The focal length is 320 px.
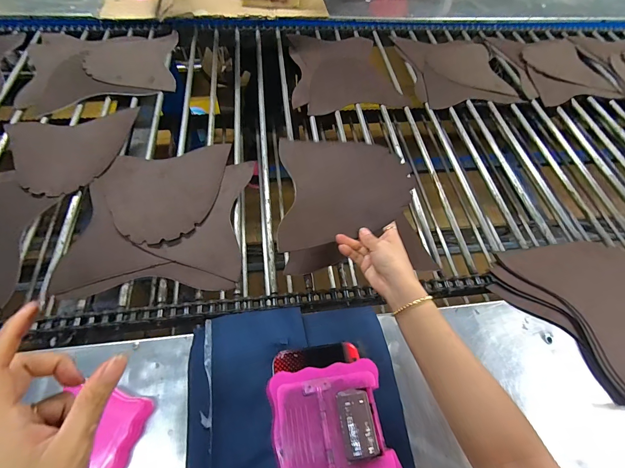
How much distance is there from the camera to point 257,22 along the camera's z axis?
0.915 metres

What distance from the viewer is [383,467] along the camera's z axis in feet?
0.918

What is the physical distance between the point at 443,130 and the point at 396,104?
0.424ft

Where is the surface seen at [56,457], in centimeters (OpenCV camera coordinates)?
(-15.2, 13.2, 19.0)

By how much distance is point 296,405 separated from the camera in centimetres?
29.6

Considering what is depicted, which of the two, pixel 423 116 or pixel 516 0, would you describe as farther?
pixel 516 0

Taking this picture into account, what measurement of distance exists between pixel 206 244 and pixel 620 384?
640 millimetres

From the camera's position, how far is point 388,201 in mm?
501

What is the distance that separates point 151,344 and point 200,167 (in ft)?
1.121

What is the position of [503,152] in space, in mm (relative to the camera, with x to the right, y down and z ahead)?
(420, -181, 708)

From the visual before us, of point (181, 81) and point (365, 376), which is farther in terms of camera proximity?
point (181, 81)

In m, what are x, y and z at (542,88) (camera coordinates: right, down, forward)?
(0.593, -0.377, 0.831)

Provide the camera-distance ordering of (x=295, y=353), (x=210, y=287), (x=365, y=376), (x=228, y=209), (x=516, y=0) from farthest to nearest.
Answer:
(x=516, y=0) > (x=228, y=209) > (x=210, y=287) > (x=295, y=353) > (x=365, y=376)

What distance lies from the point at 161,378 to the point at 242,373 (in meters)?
0.107

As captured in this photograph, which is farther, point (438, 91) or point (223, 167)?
point (438, 91)

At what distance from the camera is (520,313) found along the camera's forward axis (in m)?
0.499

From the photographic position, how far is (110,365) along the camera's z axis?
220 mm

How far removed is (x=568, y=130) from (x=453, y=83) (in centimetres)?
29.6

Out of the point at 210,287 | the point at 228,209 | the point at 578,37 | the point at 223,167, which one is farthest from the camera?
the point at 578,37

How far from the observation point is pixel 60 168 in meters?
0.600

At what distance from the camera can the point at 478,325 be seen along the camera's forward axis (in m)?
0.485

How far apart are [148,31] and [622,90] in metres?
1.280

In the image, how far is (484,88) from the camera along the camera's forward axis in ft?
2.689
